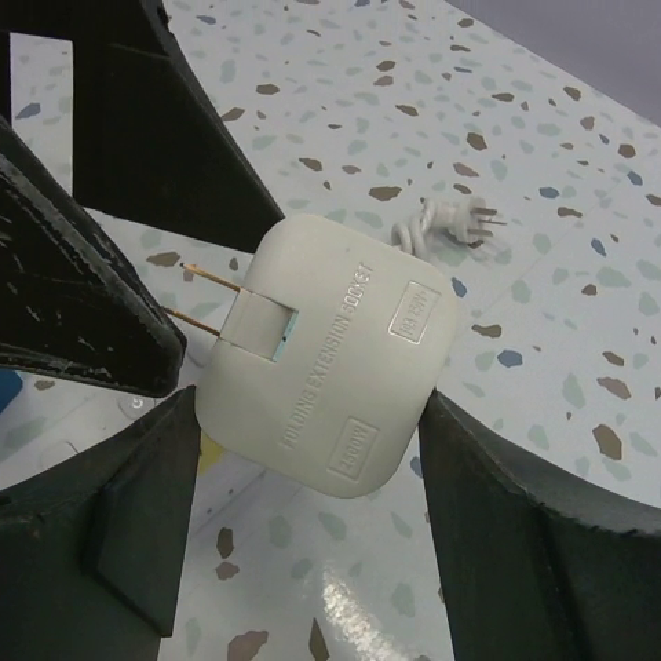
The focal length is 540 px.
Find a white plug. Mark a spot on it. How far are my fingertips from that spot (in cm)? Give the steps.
Where the fingertips would meet: pixel (310, 404), depth ≈ 14.9 cm
White plug: pixel (327, 358), depth ≈ 13.6 cm
Ahead = object depth − fingertip depth = 13.6 − 14.9 = -1.3 cm
Right of the fingertips ≈ 0.4 cm
Down from the fingertips ≈ -1.3 cm
Straight-line distance = √(ahead² + right² + down²) = √((-1.3)² + 0.4² + (-1.3)²) = 1.9 cm
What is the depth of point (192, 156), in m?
0.168
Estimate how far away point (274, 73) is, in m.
0.451
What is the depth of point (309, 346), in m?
0.136
